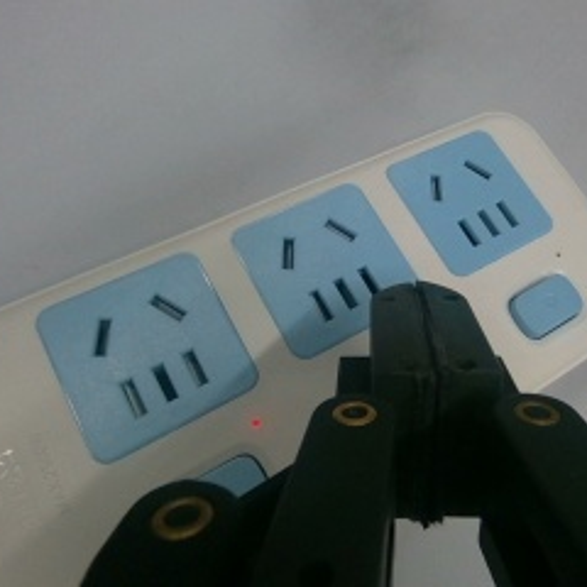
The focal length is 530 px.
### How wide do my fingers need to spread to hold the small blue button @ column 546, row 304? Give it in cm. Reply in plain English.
The breadth of the small blue button @ column 546, row 304 is about 1.1 centimetres.

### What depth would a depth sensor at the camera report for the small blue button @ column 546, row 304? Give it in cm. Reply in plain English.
Measured from the camera, the small blue button @ column 546, row 304 is 12.8 centimetres away.

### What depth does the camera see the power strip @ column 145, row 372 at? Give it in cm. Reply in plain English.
The range from the camera to the power strip @ column 145, row 372 is 10.5 centimetres.

